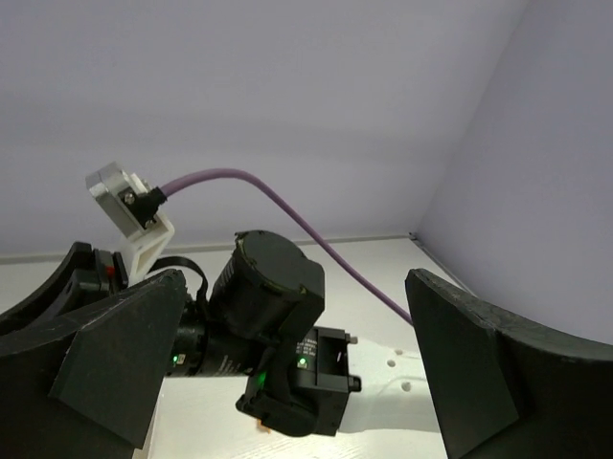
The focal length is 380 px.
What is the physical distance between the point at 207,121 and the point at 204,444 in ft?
1.744

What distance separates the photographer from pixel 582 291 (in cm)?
77.9

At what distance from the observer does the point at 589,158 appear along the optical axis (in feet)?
2.486

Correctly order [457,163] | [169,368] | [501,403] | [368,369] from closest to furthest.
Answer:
[501,403] < [169,368] < [368,369] < [457,163]

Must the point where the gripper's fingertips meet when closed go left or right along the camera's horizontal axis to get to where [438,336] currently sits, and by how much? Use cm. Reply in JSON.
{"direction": "right", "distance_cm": 4.6}

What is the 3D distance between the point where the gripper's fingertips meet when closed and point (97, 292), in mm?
122

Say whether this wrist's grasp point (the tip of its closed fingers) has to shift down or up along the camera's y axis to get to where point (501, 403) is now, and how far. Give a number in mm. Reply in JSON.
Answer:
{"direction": "down", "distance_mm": 19}

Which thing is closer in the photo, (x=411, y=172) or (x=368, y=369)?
(x=368, y=369)

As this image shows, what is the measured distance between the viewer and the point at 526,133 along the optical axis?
86.8cm

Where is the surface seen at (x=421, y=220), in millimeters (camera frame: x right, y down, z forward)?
(348, -44, 1157)

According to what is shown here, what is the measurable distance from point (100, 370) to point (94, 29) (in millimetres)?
623

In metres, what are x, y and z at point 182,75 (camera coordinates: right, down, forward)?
(-0.215, -0.271, 0.632)

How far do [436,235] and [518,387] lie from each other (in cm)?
110.1

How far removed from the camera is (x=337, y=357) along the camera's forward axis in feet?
0.991

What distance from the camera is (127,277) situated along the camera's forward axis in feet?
0.737

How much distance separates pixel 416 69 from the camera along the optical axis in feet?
2.707

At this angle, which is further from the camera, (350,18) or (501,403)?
(350,18)

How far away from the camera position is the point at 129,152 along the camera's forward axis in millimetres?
668

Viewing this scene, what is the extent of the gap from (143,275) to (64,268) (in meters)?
0.053

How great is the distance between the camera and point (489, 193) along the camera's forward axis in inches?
37.78

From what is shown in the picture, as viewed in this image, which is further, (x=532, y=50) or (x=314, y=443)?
(x=532, y=50)

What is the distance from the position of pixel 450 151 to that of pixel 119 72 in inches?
32.26

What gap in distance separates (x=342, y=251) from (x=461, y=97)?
1.604ft

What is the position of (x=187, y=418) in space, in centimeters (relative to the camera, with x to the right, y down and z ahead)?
(-16.7, 25.1, 50.7)

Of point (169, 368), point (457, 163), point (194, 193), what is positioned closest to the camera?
point (169, 368)

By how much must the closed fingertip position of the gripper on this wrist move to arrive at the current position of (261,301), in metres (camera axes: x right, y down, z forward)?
(-0.024, 0.026, 0.085)

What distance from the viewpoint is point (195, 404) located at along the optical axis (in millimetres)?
526
